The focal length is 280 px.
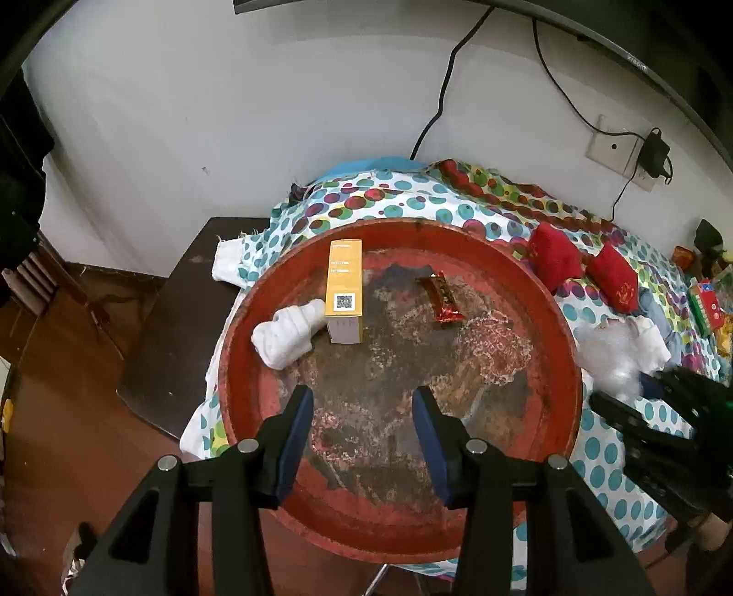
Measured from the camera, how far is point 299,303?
0.946ft

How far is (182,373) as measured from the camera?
401 mm

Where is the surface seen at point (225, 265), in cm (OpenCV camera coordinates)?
(-27.4, -10.3, 51.3)

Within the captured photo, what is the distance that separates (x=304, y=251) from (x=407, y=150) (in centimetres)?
26.7

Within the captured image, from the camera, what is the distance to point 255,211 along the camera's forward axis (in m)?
0.58

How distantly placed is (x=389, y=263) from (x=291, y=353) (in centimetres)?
15.3

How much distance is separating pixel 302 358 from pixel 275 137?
407 mm

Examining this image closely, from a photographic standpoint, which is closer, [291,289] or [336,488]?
[336,488]

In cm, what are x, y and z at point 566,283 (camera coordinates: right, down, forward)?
(27.1, -4.3, 29.7)

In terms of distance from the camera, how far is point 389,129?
14.55 inches

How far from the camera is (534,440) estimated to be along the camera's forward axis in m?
0.20

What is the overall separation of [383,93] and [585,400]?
476 millimetres

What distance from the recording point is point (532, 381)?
23.4cm

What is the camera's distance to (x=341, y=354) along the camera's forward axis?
0.26 metres

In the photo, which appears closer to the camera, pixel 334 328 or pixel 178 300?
pixel 334 328

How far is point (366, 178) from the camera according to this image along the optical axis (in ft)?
1.21

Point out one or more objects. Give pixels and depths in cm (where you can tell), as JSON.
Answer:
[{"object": "dark side table", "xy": [183, 321], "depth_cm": 45.4}, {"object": "bag", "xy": [609, 353]}, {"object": "round red tray", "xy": [238, 321], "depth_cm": 23.7}, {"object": "white rolled sock", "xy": [291, 335], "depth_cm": 22.6}, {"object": "yellow box", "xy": [345, 280], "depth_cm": 23.9}, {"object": "red snack wrapper", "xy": [442, 298], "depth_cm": 26.5}]

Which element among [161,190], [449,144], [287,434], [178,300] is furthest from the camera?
[161,190]
